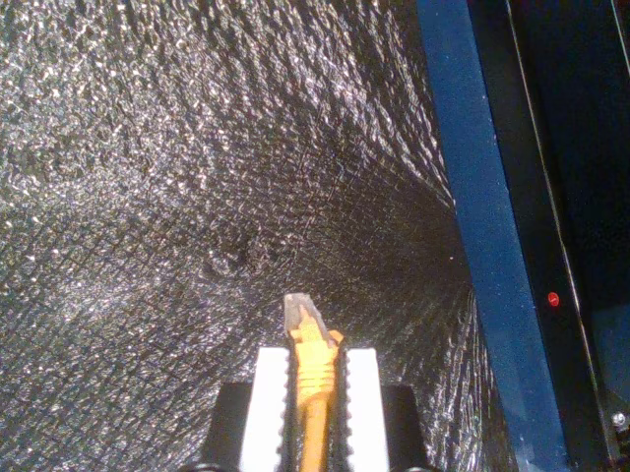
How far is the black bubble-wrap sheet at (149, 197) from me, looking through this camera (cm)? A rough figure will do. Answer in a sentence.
It's about 34 centimetres away.
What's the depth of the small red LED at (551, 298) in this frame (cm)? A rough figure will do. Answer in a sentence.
The small red LED at (551, 298) sits about 45 centimetres away.
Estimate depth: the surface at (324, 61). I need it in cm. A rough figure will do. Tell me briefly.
About 39 centimetres from the camera.
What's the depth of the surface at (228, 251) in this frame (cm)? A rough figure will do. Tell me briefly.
35 centimetres or so.
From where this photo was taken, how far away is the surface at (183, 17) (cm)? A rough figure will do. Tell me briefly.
Close to 36 centimetres.
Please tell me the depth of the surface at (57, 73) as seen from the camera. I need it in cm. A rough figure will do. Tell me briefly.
Roughly 33 centimetres.
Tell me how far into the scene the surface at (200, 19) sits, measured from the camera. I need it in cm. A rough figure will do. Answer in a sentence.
The camera is 36 centimetres from the surface at (200, 19).
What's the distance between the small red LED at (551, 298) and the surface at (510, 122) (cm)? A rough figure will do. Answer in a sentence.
That's roughly 14 centimetres.
